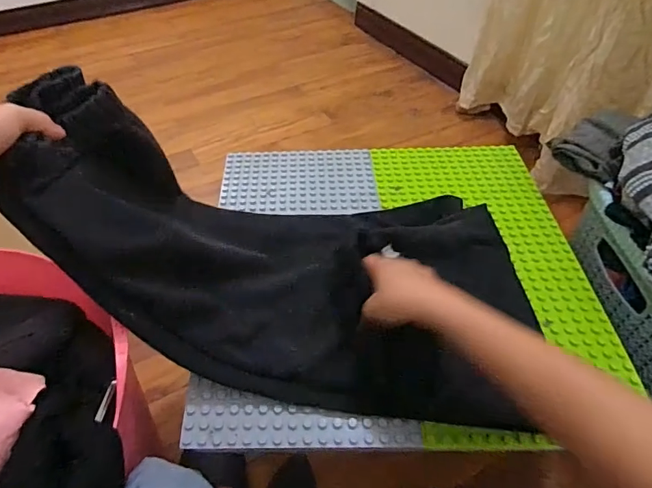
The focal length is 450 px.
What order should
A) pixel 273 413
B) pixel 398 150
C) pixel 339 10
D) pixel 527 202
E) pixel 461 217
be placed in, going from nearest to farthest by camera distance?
1. pixel 273 413
2. pixel 461 217
3. pixel 527 202
4. pixel 398 150
5. pixel 339 10

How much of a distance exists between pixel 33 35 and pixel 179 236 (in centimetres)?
184.1

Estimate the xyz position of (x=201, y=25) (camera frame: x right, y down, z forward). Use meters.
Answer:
(-0.535, -0.935, 1.892)

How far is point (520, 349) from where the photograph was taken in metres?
0.351

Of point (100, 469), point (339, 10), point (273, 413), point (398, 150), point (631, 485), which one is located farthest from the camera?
point (339, 10)

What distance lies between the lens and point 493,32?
124.4 cm

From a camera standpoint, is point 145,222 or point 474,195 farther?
point 474,195

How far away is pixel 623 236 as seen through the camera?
607mm

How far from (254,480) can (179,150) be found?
90.9 cm

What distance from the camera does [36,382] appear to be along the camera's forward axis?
443mm

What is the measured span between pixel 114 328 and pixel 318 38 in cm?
165.2

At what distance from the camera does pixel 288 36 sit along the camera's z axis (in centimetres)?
184.8

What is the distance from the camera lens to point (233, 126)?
135.7 centimetres

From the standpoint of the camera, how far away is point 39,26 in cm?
178.7

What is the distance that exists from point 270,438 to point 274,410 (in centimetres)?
2.9

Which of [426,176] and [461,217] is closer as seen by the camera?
[461,217]

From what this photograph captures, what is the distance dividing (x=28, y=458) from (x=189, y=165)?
95.5 centimetres

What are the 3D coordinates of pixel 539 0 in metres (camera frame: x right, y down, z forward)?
(0.507, -0.582, 1.120)

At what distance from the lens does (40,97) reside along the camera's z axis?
0.377 meters

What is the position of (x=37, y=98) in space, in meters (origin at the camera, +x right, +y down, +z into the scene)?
(-0.252, -0.128, 0.375)

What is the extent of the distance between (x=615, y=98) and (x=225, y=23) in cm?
152.8

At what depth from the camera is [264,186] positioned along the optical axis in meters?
0.738

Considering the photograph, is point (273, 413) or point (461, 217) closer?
point (273, 413)
